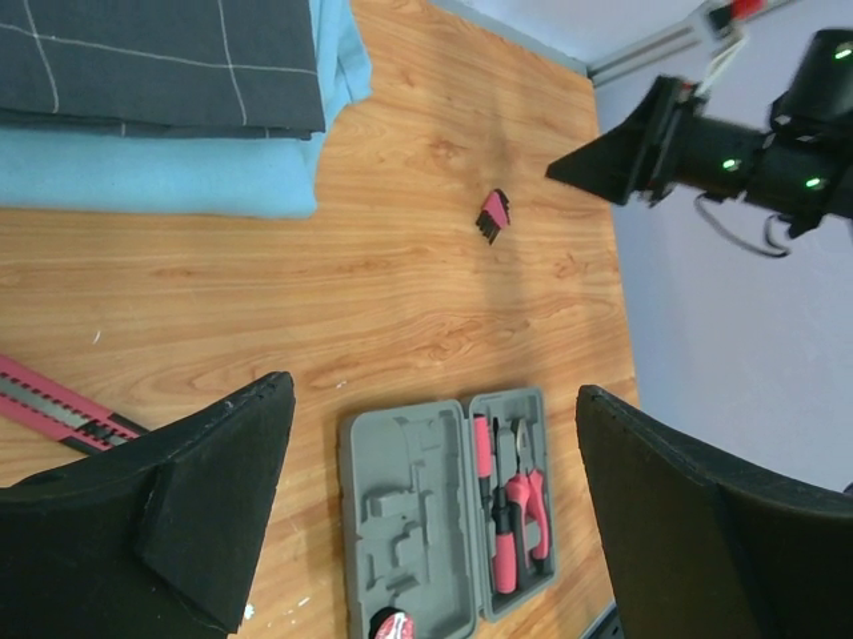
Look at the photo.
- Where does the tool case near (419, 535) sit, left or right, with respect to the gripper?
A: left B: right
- A
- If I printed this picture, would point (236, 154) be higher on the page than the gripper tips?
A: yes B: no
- A
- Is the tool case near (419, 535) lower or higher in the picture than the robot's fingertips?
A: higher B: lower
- B
